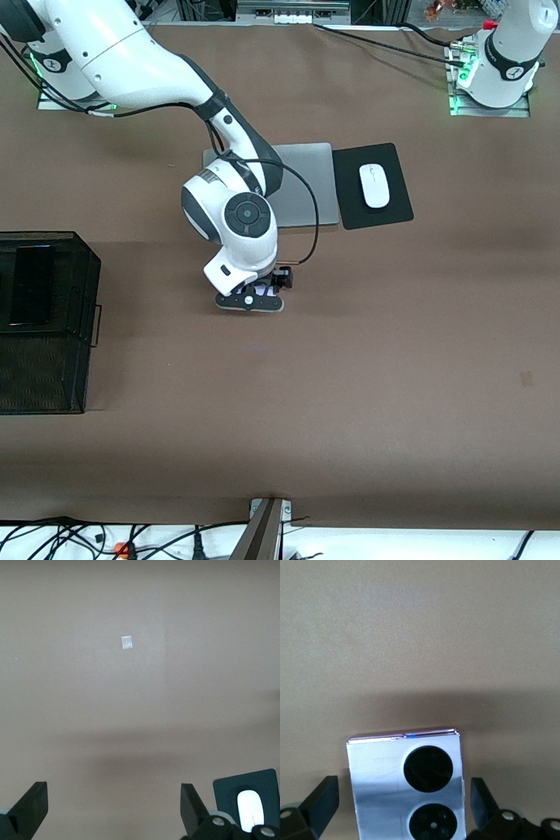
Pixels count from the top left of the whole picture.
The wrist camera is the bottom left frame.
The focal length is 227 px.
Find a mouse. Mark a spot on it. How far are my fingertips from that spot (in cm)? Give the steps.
Where the fingertips would meet: at (114, 787), depth ≈ 16.4 cm
Mouse: at (249, 808), depth ≈ 56.7 cm
Forward = object depth − fingertip depth = 56.7 − 16.4 = 40.3 cm
Right of the fingertips ≈ 31.5 cm
Down from the fingertips ≈ 20.7 cm
Total distance = √(forward² + right² + down²) = √(40.3² + 31.5² + 20.7²) = 55.2 cm
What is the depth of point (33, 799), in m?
0.129
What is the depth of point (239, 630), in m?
0.543
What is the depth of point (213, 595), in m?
0.536
